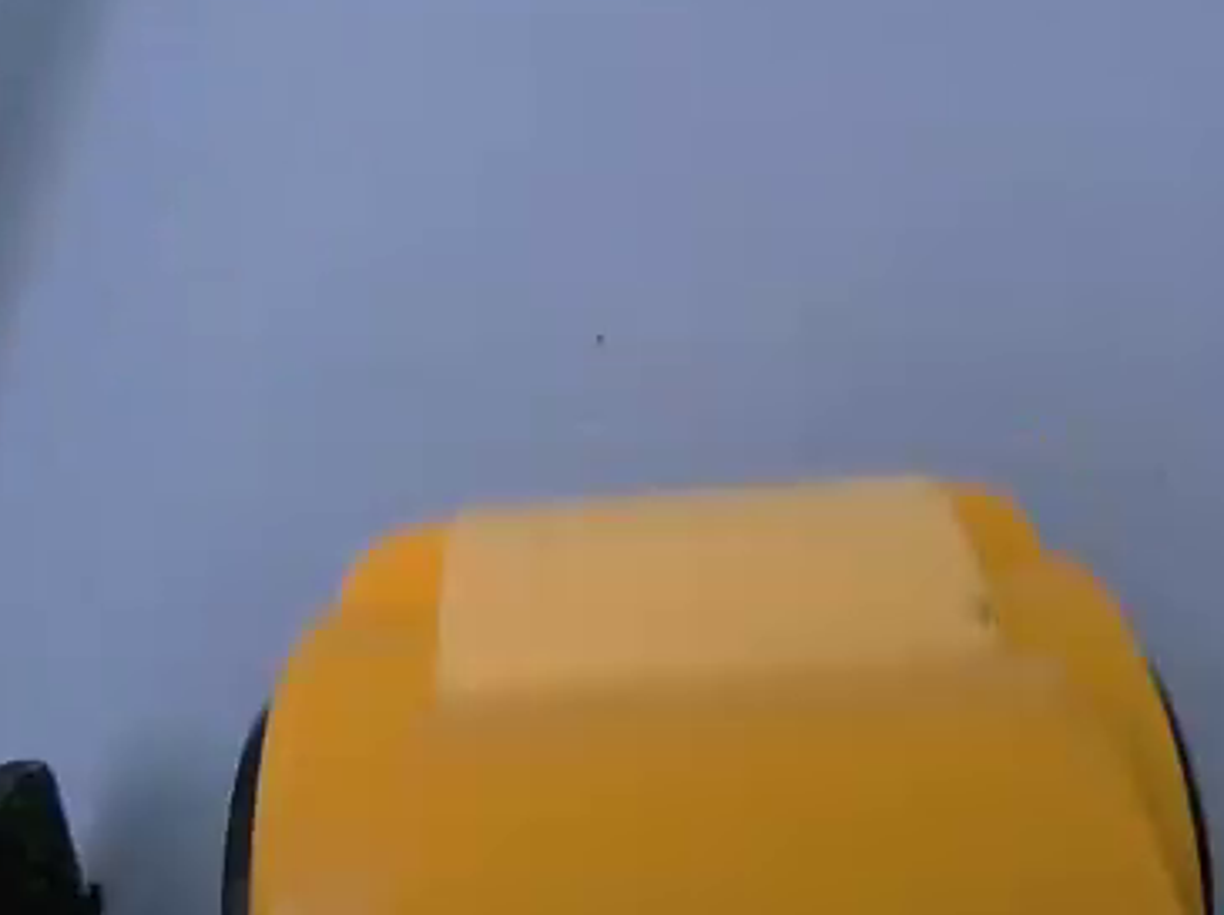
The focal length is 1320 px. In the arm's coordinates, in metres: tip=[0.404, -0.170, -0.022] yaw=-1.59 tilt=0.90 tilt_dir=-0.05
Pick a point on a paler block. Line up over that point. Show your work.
Paler block: at (705, 588)
Going straight down, the gripper lands at: (704, 832)
Gap right in the image ≈ 0.000 m
Gap up in the image ≈ 0.012 m
Image right, in the arm's axes = (cos(yaw), sin(yaw)) = (cos(-1.59), sin(-1.59)) = (-0.019, -1.000)
Image up, in the arm's axes = (-sin(yaw), cos(yaw)) = (1.000, -0.019)
Move = gap right · image right + gap up · image up = 0.000 · (-0.019, -1.000) + 0.012 · (1.000, -0.019) = (0.012, 0.000) m
New position = tip + move = (0.404, -0.170) + (0.012, 0.000) = (0.416, -0.170) m
Distance to move = √(0.012² + 0.000²) = 0.012 m
Already lined up (within 0.02 m)? 0.012 < 0.02, so yes
